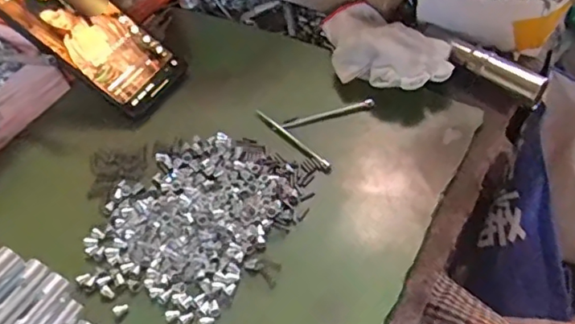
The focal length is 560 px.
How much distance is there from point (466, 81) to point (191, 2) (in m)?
0.30

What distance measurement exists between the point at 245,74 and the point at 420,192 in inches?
7.84

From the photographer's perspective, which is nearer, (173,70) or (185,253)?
(185,253)

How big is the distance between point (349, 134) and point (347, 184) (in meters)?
0.05

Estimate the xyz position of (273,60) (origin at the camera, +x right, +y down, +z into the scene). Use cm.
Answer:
(-1.3, -9.7, 53.1)

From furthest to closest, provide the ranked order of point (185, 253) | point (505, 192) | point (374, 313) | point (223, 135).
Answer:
point (505, 192), point (223, 135), point (185, 253), point (374, 313)

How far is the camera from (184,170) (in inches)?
18.29

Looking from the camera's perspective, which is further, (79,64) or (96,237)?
(79,64)

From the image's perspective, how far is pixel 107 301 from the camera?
1.335 feet

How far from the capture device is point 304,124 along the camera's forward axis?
479mm

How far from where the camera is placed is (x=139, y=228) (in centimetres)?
43.5

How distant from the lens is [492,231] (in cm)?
65.8

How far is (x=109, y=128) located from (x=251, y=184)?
144mm

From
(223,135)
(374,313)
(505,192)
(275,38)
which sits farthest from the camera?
(505,192)

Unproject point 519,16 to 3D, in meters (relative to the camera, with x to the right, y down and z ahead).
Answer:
(0.207, -0.130, 0.476)

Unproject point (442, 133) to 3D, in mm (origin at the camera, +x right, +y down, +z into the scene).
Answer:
(130, -24, 458)

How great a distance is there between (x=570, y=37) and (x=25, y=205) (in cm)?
85.8

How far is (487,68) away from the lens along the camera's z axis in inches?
18.77

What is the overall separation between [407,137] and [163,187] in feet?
0.66

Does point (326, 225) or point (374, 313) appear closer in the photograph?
point (374, 313)

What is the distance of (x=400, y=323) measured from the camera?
37.5cm

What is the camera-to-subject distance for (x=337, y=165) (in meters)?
0.45

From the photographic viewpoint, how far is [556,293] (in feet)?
2.05
